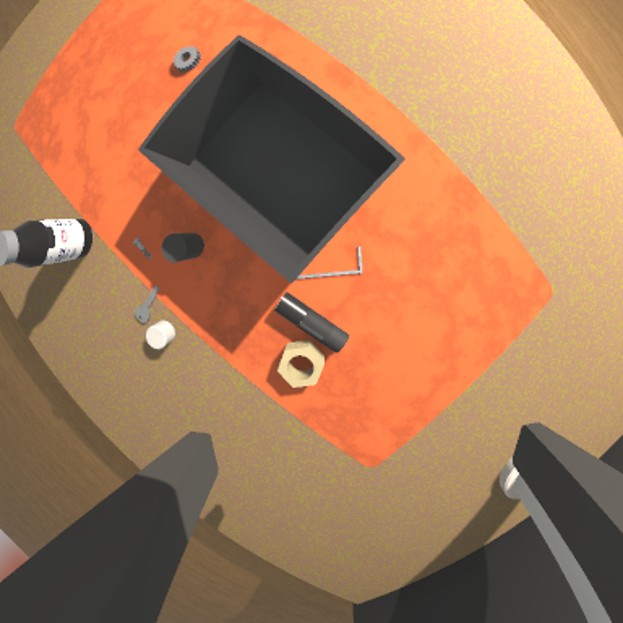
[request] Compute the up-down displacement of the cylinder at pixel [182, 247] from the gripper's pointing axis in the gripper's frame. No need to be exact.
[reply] 5 cm up relative to the gripper axis.
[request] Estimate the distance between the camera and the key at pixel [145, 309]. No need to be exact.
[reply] Maybe 29 cm.
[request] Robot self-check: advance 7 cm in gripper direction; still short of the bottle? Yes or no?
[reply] Yes
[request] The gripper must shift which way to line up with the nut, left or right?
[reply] Left, no doubt.
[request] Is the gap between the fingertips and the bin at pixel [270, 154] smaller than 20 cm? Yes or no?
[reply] No
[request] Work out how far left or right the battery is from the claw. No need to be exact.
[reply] Should be 3 cm to the left.
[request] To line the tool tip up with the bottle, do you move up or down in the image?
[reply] That's a move up.
